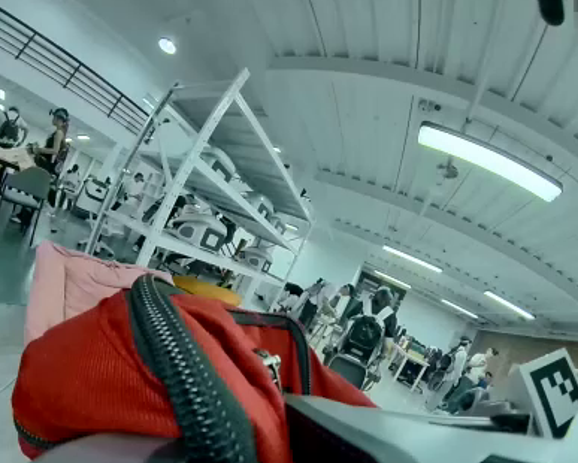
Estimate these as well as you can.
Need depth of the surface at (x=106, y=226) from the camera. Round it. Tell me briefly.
Somewhere near 2.4 m.
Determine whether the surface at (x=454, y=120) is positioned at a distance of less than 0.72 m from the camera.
No
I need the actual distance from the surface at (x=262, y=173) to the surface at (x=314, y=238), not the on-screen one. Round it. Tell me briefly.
That's roughly 3.0 m.
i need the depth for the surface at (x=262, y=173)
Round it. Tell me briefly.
Approximately 2.0 m.
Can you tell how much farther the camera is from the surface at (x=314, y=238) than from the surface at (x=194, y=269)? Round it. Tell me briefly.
Around 2.6 m, I think.
